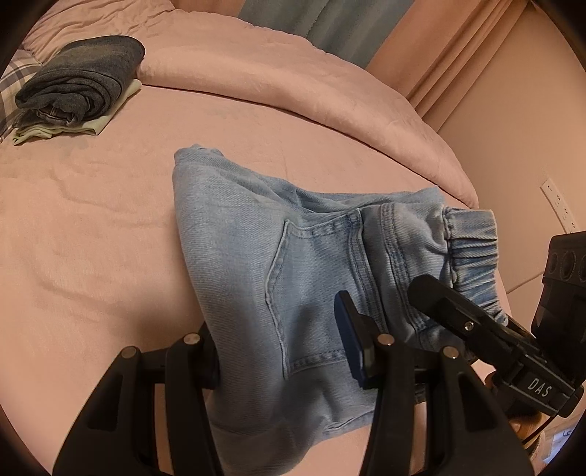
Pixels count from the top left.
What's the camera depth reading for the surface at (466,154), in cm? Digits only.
103.5
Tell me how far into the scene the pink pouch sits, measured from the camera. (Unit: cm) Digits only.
not in frame
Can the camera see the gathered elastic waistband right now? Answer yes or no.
yes
